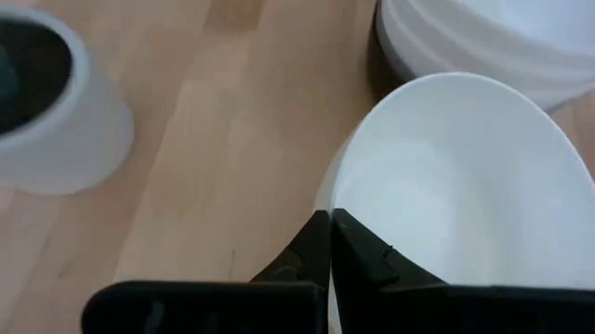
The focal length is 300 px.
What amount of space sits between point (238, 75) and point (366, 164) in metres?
0.169

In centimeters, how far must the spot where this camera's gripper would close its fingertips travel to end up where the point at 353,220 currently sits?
1.9

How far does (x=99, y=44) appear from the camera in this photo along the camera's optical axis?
0.257 metres

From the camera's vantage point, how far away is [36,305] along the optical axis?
0.186 metres

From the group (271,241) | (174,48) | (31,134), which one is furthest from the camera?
(174,48)

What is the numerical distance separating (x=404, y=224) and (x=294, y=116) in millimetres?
141

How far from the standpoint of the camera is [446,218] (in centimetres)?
15.9

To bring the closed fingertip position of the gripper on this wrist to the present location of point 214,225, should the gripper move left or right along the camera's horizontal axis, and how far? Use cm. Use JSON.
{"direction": "left", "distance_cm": 7.2}

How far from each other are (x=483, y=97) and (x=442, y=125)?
0.067 ft

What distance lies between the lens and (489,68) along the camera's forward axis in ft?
0.630

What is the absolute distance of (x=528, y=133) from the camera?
140 millimetres

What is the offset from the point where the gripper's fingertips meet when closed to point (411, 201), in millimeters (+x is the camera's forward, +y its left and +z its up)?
(45, -47, 3)

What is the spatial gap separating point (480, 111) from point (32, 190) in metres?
0.270

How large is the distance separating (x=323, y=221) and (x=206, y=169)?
162mm

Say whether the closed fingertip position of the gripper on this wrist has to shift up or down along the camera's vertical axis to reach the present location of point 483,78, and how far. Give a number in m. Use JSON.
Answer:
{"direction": "up", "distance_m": 0.058}

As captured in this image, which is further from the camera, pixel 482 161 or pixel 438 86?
pixel 482 161

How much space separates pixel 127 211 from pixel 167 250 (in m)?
0.040

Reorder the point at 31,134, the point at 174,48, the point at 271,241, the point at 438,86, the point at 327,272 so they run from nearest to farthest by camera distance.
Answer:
the point at 327,272 → the point at 438,86 → the point at 31,134 → the point at 271,241 → the point at 174,48

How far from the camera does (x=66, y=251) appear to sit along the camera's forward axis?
0.198 metres

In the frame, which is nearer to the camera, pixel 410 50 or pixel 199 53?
pixel 410 50

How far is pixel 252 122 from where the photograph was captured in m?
0.250

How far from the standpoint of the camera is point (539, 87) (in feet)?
0.629

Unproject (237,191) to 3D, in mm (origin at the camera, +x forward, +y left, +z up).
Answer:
(228, 48, -16)

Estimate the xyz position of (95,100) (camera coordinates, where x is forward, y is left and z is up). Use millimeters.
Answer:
(182, 125, 42)

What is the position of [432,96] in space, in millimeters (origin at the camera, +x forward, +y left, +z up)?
(132, -58, 32)

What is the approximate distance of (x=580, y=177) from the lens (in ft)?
0.441

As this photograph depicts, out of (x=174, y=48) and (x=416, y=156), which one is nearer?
(x=416, y=156)
